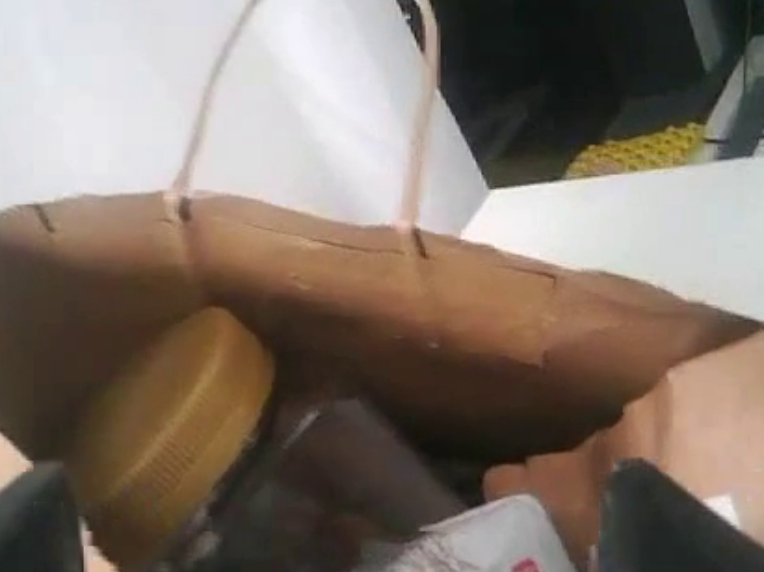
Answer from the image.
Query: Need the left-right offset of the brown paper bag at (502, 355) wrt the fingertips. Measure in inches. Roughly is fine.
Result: Right: 2 inches.
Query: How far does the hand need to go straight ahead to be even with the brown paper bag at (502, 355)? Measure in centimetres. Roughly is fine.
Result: 14 centimetres.
